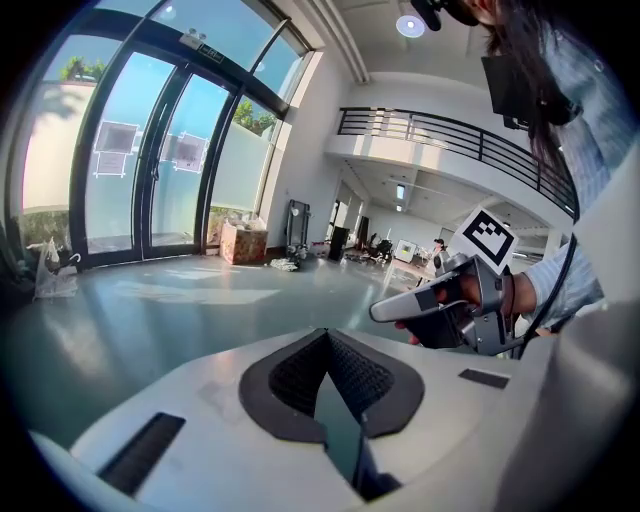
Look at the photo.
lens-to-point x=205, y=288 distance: 4 ft
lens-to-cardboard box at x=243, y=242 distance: 6 ft
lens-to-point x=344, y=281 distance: 8 ft
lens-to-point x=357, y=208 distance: 21 ft
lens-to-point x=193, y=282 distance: 4 ft
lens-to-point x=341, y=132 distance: 10 ft
